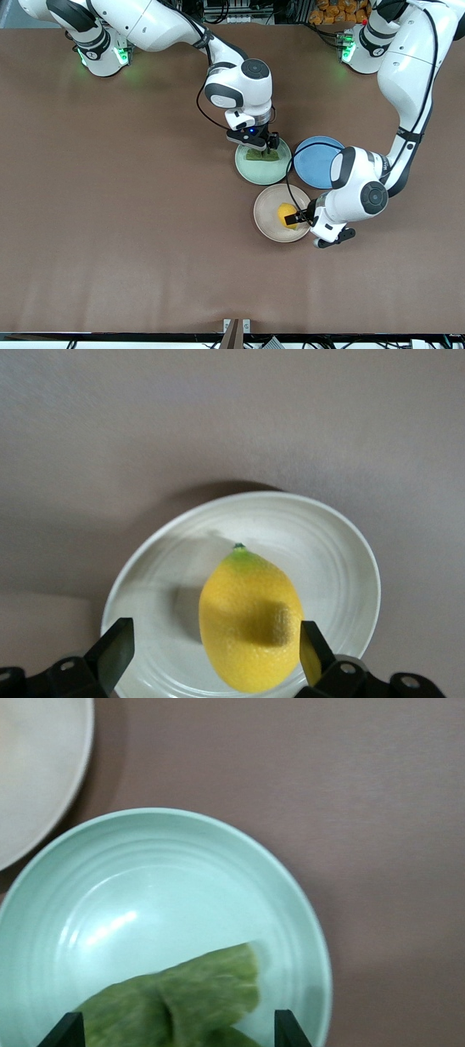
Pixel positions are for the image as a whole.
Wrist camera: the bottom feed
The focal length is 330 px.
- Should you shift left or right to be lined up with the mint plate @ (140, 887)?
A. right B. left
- B. left
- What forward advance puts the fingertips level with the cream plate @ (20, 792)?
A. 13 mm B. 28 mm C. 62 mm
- C. 62 mm
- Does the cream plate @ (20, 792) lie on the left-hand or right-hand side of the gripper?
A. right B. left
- B. left
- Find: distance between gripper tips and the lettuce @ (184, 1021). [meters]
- 0.014 m
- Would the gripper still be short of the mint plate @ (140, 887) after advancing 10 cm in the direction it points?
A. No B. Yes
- A. No
